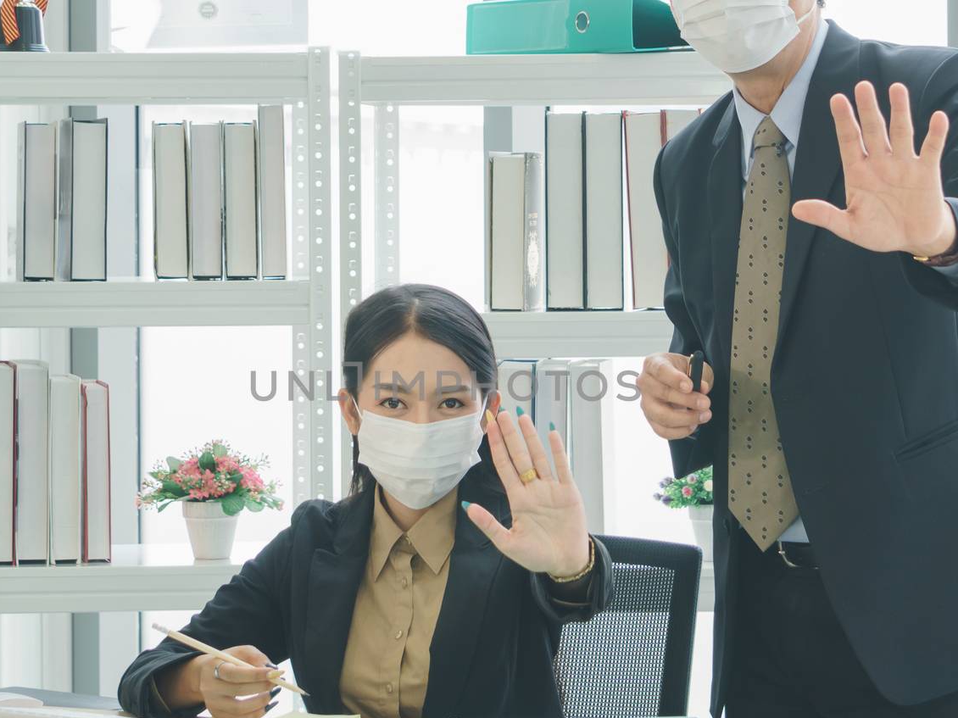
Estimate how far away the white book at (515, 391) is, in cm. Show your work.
Edge pixels: (517, 360), (517, 413)
True size ~ 9.6 cm
Size in pixels = 413 - 360 = 53 px
Focal length ~ 1150 px
Depth = focal length * true size / size in pixels = 1150 * 9.6 / 53 = 208.3 cm
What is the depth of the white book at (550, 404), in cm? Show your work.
Edge pixels: (543, 359), (545, 441)
True size ~ 14.6 cm
Size in pixels = sqrt((545 - 543)**2 + (441 - 359)**2) = 82 px
Depth = focal length * true size / size in pixels = 1150 * 14.6 / 82 = 204.8 cm
